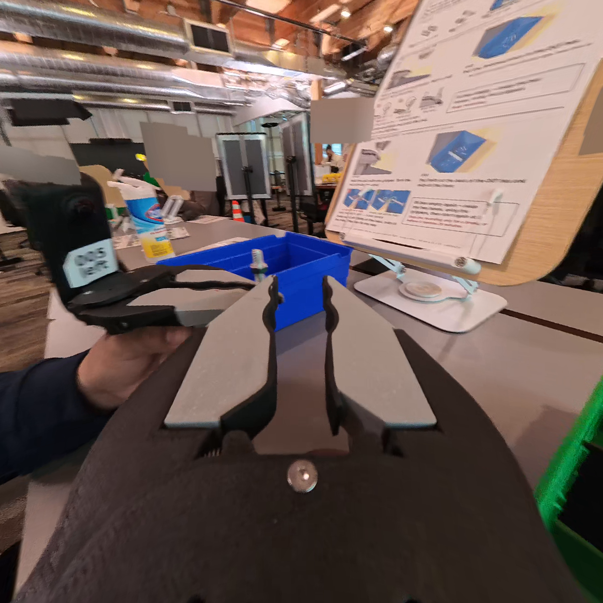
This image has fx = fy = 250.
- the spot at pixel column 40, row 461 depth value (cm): 23.4
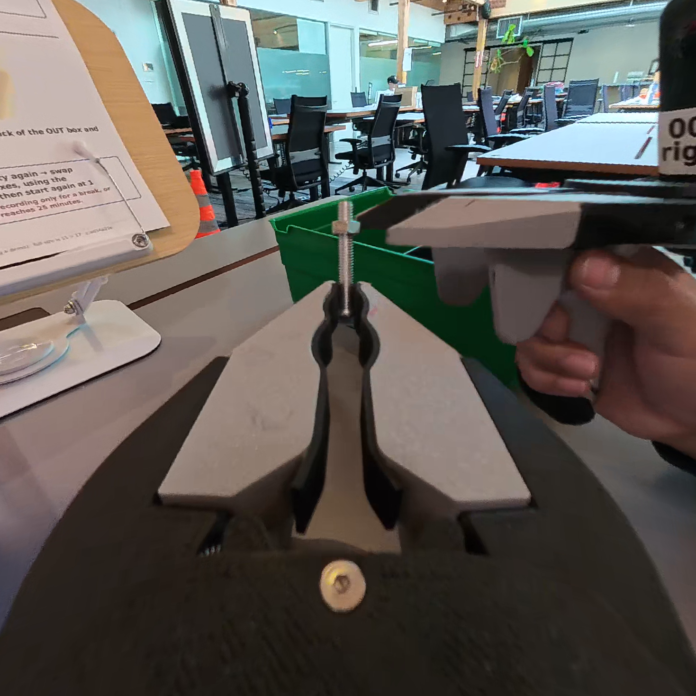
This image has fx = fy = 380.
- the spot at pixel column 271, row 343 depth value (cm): 9.9
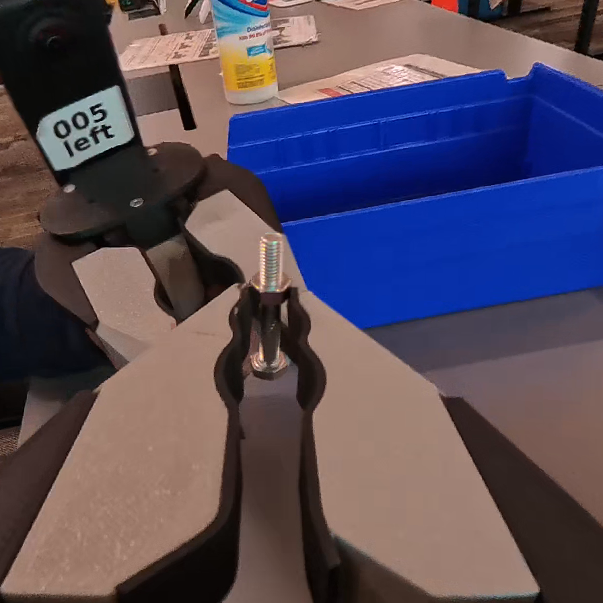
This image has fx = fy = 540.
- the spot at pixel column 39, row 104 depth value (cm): 21.4
